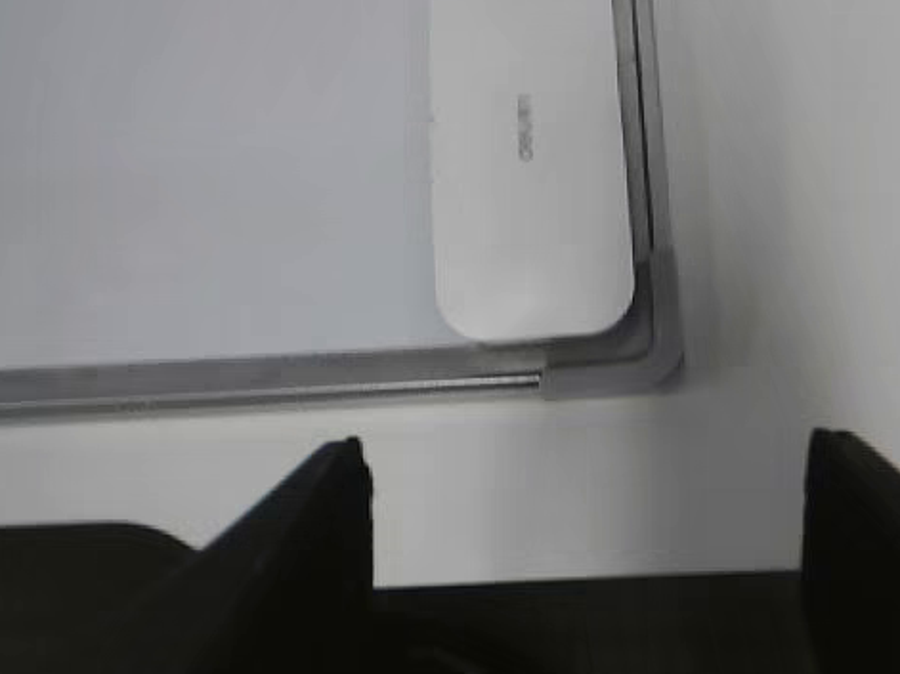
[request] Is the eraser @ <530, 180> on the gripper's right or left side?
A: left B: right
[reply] A
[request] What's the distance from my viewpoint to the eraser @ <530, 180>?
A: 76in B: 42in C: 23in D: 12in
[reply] D
